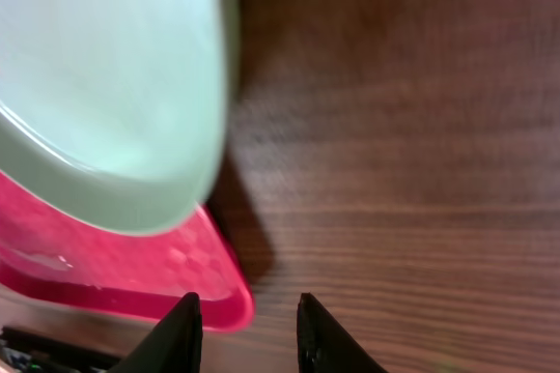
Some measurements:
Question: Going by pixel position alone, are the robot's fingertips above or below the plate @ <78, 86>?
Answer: below

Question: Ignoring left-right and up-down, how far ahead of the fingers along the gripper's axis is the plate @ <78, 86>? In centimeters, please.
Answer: 7.2 centimeters

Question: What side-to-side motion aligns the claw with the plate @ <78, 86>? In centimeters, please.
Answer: left: 7.2 centimeters

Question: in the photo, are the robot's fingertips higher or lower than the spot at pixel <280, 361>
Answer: higher

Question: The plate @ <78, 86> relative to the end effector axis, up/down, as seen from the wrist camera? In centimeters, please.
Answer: up: 5.1 centimeters

